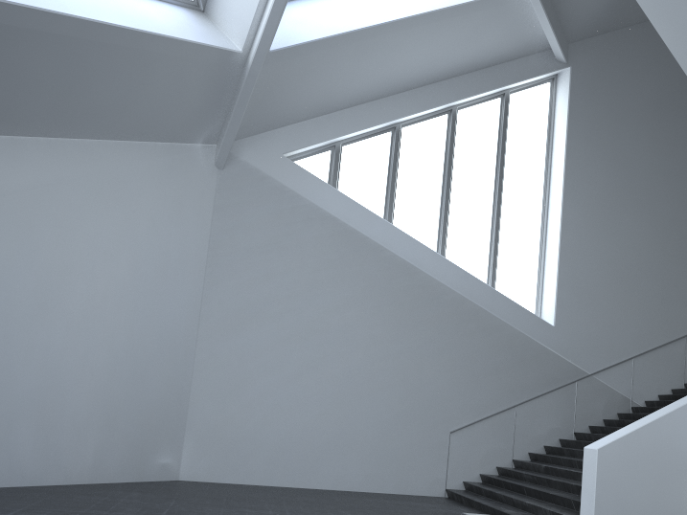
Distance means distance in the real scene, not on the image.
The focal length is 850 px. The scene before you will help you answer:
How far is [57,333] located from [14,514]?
142 inches

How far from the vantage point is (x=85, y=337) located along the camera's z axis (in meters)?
12.5

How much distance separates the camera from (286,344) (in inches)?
615

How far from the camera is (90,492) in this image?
11.4 m

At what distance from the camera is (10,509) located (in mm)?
9110

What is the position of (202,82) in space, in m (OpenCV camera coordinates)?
(-2.24, -2.78, 13.71)

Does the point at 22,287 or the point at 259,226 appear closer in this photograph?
the point at 22,287

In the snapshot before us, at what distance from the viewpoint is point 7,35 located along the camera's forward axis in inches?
398

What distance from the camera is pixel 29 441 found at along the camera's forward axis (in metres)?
11.5

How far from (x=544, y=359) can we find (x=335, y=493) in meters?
5.61

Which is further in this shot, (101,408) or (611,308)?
(611,308)

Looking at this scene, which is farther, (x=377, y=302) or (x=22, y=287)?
(x=377, y=302)

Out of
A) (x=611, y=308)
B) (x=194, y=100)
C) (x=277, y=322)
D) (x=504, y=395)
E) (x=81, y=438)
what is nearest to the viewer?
(x=81, y=438)

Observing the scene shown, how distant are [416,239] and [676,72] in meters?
8.36

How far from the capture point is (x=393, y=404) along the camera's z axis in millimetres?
16273

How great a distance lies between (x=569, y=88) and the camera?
1900 centimetres

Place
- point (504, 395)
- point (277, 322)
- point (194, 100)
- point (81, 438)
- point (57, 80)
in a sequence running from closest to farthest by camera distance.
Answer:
point (57, 80) → point (81, 438) → point (194, 100) → point (277, 322) → point (504, 395)

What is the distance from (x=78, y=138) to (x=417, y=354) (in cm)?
764

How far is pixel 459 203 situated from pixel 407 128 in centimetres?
193

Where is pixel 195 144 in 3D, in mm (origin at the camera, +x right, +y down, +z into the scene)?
(-2571, -1974, 14981)

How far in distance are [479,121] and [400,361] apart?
5787mm

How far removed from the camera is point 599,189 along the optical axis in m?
18.9

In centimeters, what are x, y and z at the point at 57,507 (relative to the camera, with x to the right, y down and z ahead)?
(-325, 286, 963)
